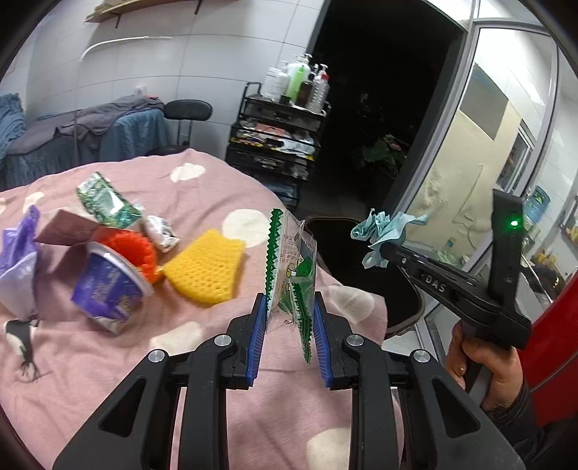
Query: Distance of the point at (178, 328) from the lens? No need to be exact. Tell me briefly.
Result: Somewhere near 190 millimetres.
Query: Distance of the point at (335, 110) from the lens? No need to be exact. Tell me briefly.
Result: Somewhere near 2859 millimetres.
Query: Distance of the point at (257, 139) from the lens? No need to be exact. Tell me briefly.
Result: Somewhere near 731 millimetres.
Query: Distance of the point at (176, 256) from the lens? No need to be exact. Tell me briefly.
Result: Somewhere near 238 millimetres.
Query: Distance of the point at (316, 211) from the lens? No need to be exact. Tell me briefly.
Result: Somewhere near 1936 millimetres.
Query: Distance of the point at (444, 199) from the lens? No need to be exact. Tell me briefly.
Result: Somewhere near 1511 millimetres.
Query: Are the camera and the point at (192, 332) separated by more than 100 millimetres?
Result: Yep.
